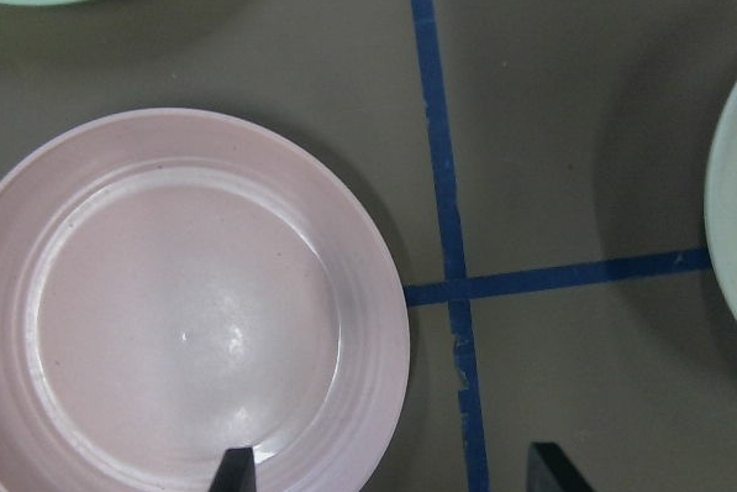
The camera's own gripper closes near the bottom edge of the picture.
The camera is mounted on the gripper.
fingers-to-pink plate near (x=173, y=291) vertical offset, tool frame	3.2 cm up.
fingers to the pink plate forward along the gripper's pointing direction	10.9 cm.
the pink plate side-to-side offset from the fingertips	9.3 cm left.
